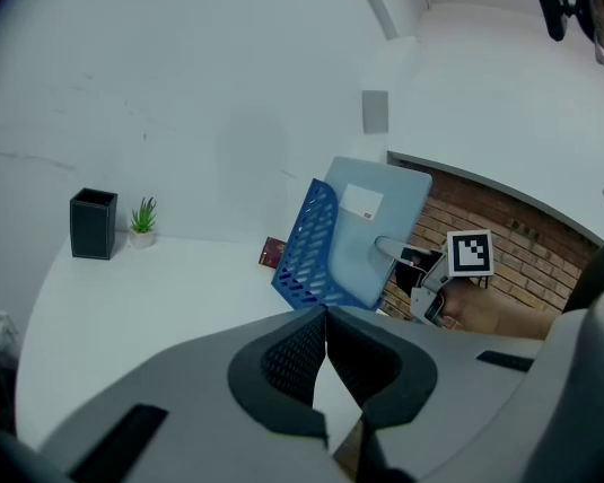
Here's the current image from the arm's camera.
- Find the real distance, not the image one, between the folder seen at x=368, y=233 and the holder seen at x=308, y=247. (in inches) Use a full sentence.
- A string stretched from the folder seen at x=368, y=233 to the holder seen at x=308, y=247 would measure 5.5 inches.
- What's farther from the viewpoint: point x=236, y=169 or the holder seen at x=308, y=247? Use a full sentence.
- Comparing the holder seen at x=308, y=247 and point x=236, y=169, the more distant object is point x=236, y=169.
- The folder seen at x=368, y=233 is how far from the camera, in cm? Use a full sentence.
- Along the camera's viewing axis, the folder seen at x=368, y=233 is 30.3 centimetres out.
